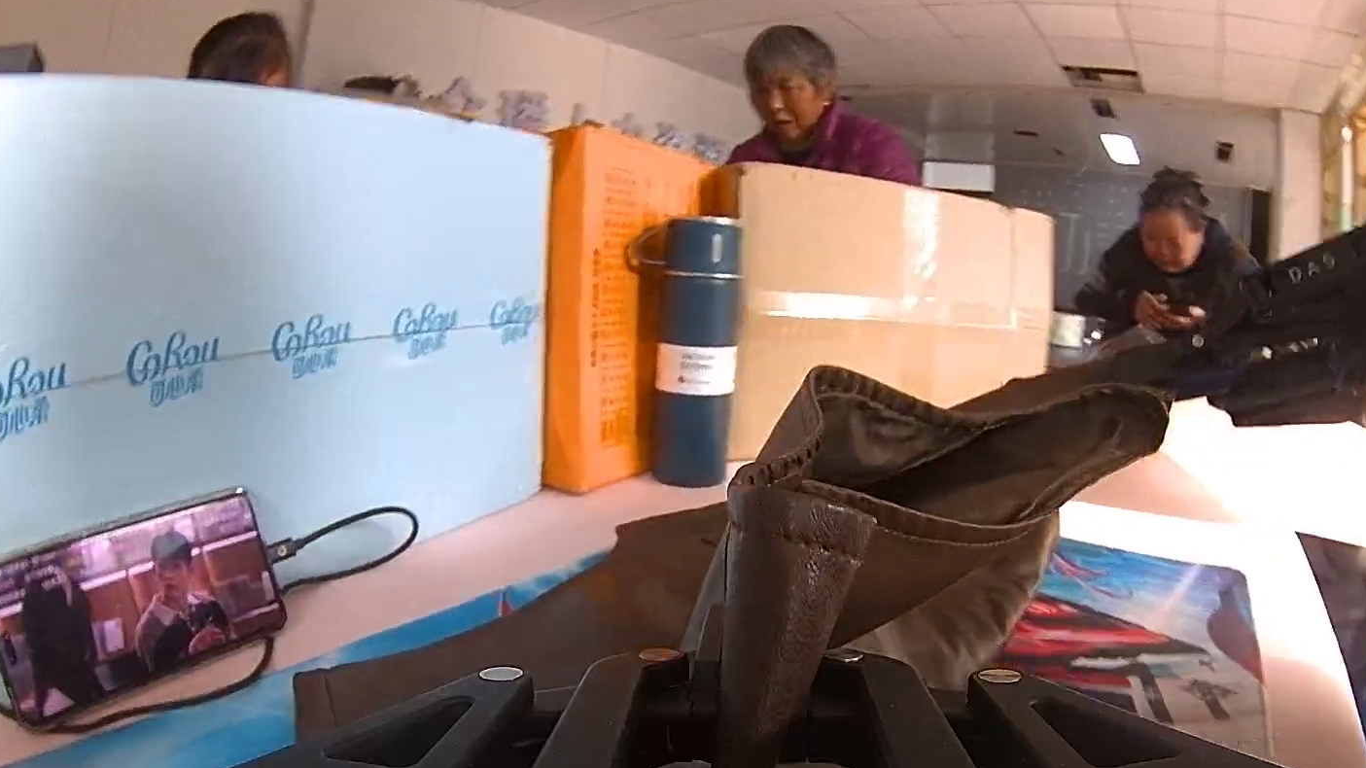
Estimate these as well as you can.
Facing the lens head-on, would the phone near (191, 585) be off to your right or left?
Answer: Right.
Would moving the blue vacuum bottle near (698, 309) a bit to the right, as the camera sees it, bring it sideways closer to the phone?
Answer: No.
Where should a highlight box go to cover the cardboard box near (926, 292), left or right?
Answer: Right.
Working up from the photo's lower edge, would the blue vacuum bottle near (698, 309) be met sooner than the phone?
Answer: No.
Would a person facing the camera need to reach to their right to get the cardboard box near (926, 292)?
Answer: No.
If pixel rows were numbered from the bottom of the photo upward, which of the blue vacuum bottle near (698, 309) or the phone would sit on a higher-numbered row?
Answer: The blue vacuum bottle.
